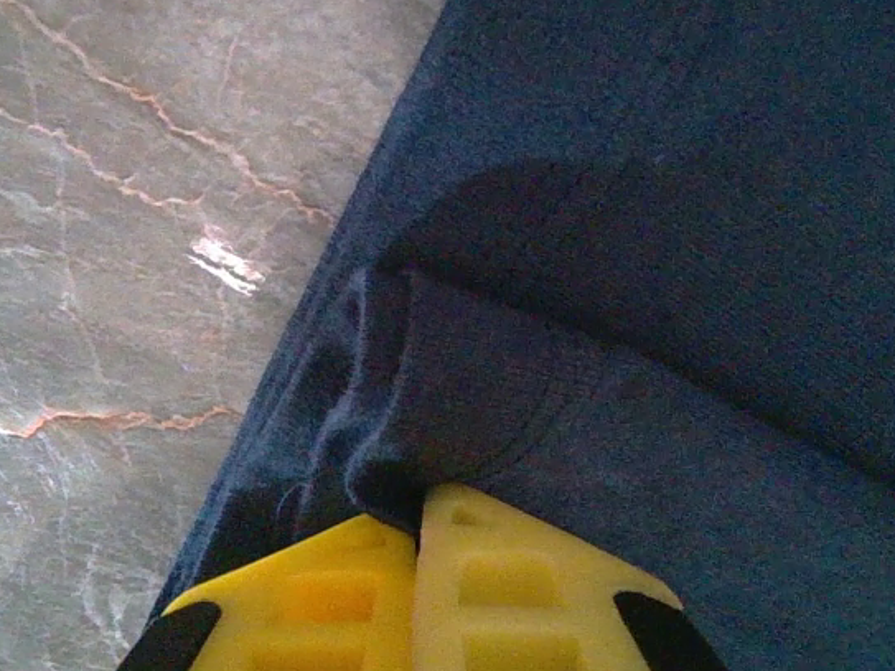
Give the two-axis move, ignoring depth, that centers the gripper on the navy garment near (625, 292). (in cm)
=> Slide 2.6 centimetres right and 3.4 centimetres up.
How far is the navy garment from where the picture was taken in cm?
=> Roughly 8.4 centimetres from the viewpoint.
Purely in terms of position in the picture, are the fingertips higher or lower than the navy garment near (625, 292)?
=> The fingertips are lower in the picture.
